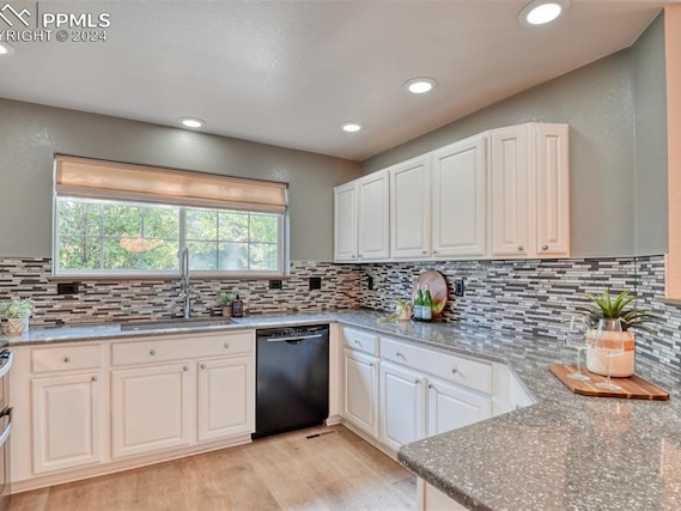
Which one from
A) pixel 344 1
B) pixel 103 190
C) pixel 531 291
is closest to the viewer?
pixel 344 1

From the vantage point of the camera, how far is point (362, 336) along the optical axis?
2.81 metres

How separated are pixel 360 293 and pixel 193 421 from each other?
6.41 feet

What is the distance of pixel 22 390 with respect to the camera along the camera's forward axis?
2143mm

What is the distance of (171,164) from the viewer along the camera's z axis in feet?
9.94

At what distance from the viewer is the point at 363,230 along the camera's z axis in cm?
337

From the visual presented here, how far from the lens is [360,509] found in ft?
6.64

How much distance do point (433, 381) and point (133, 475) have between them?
6.33 ft

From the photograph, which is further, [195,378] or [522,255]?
[195,378]

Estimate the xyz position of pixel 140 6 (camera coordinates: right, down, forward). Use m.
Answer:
(-0.84, -1.04, 1.61)

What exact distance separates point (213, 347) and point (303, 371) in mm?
704

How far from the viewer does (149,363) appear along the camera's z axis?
245cm

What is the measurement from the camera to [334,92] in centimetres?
240

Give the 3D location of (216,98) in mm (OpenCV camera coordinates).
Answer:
(-805, -1015, 2485)

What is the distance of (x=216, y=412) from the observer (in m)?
2.65

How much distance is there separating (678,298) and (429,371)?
47.9 inches

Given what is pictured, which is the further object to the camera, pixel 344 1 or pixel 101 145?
pixel 101 145

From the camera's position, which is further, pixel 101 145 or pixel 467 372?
pixel 101 145

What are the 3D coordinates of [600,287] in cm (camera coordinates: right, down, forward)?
(139, 17, 204)

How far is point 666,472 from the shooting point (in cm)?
80

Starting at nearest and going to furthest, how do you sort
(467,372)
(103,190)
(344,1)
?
(344,1), (467,372), (103,190)

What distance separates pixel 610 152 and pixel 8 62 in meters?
3.22

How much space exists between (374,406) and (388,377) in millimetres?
286
